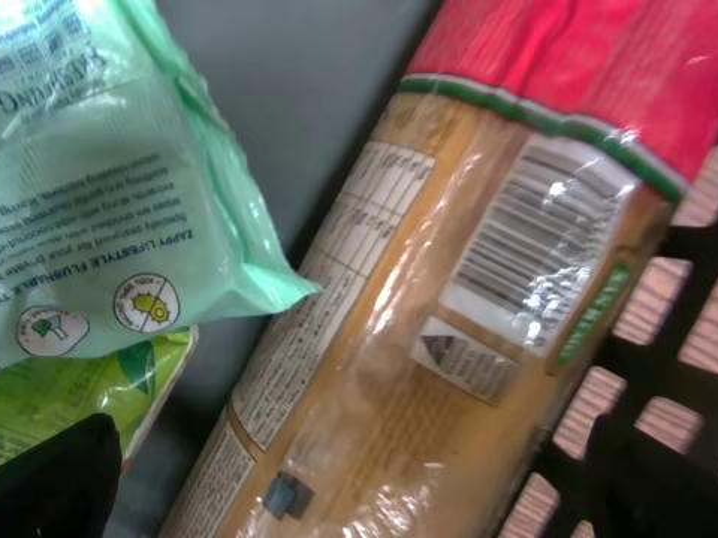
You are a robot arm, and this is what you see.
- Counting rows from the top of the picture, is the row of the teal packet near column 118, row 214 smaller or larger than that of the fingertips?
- The row number is smaller for the teal packet near column 118, row 214.
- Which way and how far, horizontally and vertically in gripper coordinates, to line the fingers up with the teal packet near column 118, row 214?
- The sideways and vertical offset from the gripper's axis to the teal packet near column 118, row 214 is 41 mm to the left and 42 mm up.
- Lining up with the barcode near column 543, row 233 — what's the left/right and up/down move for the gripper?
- About 46 mm to the right and 31 mm up.
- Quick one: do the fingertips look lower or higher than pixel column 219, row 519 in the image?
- The fingertips are higher in the image.
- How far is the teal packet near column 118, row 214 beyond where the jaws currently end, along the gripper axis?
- 15 mm from the fingertips.
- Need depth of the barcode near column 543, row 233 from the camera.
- About 111 mm.
